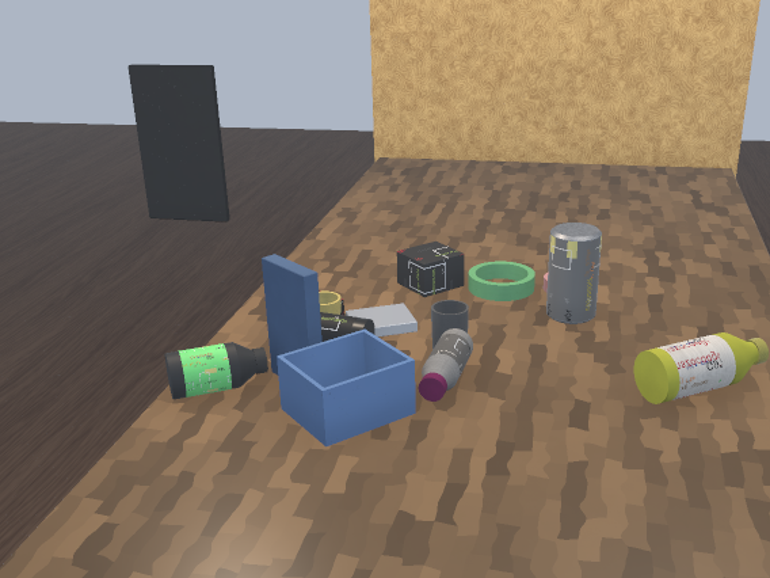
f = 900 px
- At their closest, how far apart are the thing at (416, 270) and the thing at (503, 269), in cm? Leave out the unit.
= 0.7
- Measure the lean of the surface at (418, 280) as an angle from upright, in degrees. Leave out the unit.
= 0
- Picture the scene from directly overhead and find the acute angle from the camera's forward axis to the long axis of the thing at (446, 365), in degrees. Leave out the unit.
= 18
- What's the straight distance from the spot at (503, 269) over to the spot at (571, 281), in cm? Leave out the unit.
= 18.8
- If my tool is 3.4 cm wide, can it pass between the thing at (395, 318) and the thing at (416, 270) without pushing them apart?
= yes
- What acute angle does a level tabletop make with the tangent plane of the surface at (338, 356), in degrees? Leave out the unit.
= 90
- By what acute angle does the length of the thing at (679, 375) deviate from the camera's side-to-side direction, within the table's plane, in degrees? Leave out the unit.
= 23
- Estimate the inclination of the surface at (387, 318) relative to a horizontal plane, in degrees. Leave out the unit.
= 1
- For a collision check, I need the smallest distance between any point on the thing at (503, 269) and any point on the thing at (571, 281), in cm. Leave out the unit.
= 5.0
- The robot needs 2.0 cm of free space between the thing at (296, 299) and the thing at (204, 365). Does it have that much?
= no
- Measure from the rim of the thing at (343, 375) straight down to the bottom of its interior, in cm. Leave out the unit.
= 6.1
